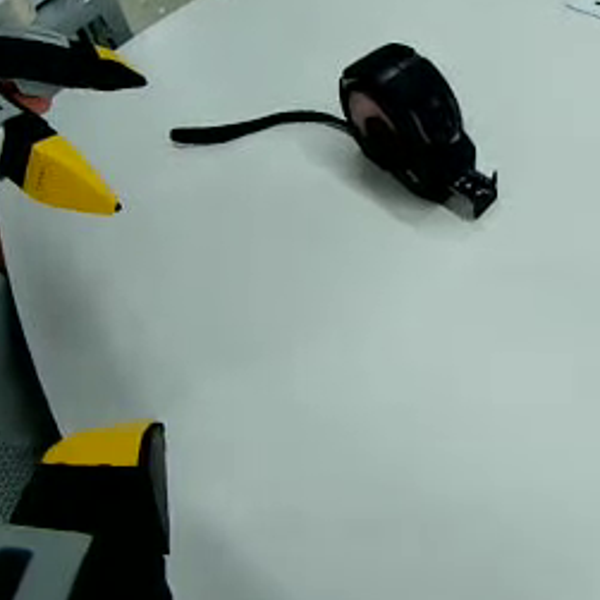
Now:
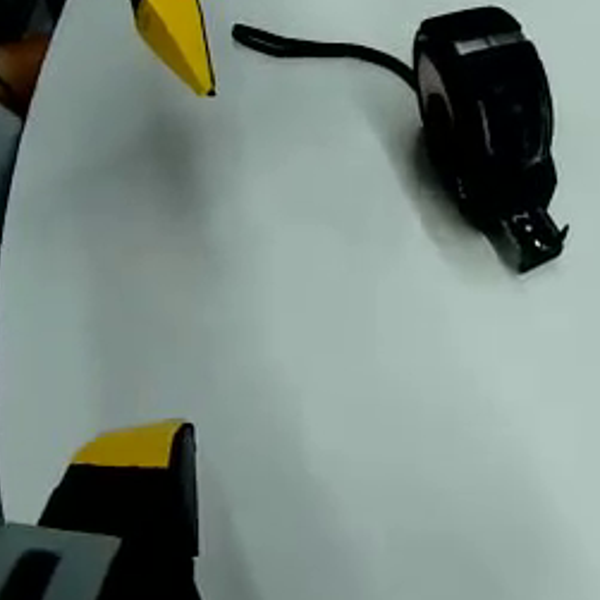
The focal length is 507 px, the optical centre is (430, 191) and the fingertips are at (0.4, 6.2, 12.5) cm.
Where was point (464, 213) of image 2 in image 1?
[419, 194]
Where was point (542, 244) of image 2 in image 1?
[484, 191]
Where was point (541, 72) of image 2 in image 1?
[439, 75]
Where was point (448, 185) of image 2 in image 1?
[400, 178]
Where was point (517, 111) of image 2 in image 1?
[435, 104]
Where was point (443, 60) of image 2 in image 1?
[373, 90]
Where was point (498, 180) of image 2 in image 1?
[437, 160]
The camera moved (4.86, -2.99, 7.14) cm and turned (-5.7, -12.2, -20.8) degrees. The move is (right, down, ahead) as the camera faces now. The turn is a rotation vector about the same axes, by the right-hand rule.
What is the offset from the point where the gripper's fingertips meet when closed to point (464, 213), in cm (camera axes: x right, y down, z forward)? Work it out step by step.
In image 1: (419, 194)
Lens distortion: small
Without the rotation = (419, 194) rotated by (5.7, 12.2, 20.8) degrees = (535, 160)
Disparity in x = 535 - 464 = 71 px
Pixels from centre = 535 - 430 = 105 px
Depth = (focal length × move right - pixels from centre × move ahead) / disparity = (507 × 4.86 - 105 × 7.14) / 71 = (2464.02 - 749.7) / 71 = 1714.32 / 71 = 24.1 cm
Right of the camera = (x - centre x) × depth / focal length = (464 - 430) × 24.1 / 507 = 1.6 cm
Down from the camera = (y - centre y) × depth / focal length = (213 - 191) × 24.1 / 507 = 1.0 cm
Offset = (right, down, depth) - fingertips = (1.6, 1.0, 24.1) - (0.4, 6.2, 12.5) = (1.2, -5.2, 11.6) cm
Between the fingers? no
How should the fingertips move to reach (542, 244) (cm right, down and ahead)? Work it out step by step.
In image 1: (484, 191)
Lens distortion: small
Without the rotation = (484, 191) rotated by (5.7, 12.2, 20.8) degrees = (601, 180)
Disparity in y = 180 - 244 = -64 px
Pixels from centre = 180 - 191 = -11 px
Depth = (focal length × move down - pixels from centre × move ahead) / disparity = (507 × (-2.99) - (-11) × 7.14) / (-64) = (-1515.93 - (-78.54)) / (-64) = -1437.39 / (-64) = 22.5 cm
Right of the camera = (x - centre x) × depth / focal length = (542 - 430) × 22.5 / 507 = 5.0 cm
Down from the camera = (y - centre y) × depth / focal length = (244 - 191) × 22.5 / 507 = 2.4 cm
Offset = (right, down, depth) - fingertips = (5.0, 2.4, 22.5) - (0.4, 6.2, 12.5) = (4.6, -3.8, 10.0) cm
Between the fingers? no
